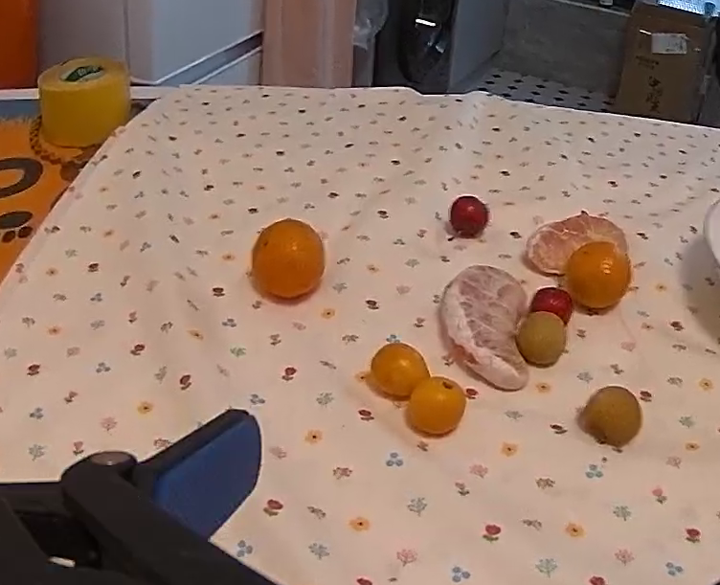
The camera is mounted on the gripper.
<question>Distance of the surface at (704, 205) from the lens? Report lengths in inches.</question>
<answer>19.6 inches.</answer>
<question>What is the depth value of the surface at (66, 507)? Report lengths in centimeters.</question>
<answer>9.0 centimeters.</answer>
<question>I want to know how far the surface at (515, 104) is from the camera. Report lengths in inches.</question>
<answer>24.6 inches.</answer>
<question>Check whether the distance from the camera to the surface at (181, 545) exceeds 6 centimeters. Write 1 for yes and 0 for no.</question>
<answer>1</answer>
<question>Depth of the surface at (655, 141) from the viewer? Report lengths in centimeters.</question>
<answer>59.8 centimeters.</answer>
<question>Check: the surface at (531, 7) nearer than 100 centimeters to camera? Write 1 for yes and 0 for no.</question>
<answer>0</answer>
